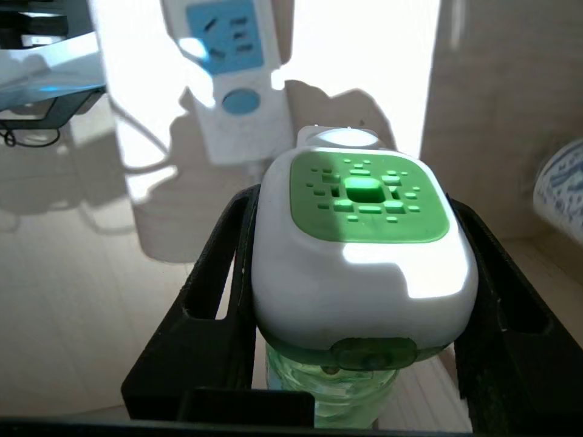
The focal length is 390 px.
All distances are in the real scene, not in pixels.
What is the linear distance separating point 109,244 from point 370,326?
3.889 ft

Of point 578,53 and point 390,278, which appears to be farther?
point 578,53

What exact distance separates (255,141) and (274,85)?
0.115ft

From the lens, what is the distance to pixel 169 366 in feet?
0.219

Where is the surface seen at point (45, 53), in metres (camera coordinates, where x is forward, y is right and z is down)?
(0.698, -0.420, -0.283)

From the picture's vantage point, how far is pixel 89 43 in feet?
2.292

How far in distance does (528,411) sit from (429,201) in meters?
0.046

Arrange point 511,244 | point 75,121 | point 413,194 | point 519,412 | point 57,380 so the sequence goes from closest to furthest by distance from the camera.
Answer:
point 519,412 < point 413,194 < point 511,244 < point 75,121 < point 57,380

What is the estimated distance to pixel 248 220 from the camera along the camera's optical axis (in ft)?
0.327

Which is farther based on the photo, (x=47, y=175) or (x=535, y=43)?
(x=47, y=175)

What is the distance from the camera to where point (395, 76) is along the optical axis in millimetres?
250

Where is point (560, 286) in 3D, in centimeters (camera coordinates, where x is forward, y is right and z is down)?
(26.8, 19.5, 4.9)

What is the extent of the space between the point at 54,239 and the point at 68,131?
1.017 feet

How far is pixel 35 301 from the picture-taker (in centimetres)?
118.3

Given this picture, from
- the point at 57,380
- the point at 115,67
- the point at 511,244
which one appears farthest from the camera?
the point at 57,380

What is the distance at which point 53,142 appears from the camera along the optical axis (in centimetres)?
100.4

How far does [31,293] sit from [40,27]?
75.3 cm

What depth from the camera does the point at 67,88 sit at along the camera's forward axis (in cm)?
75.0

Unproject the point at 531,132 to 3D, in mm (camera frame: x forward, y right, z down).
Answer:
(282, 181, -65)

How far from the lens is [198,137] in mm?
254

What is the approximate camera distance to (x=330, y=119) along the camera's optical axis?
255 millimetres

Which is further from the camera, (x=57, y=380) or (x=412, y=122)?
(x=57, y=380)
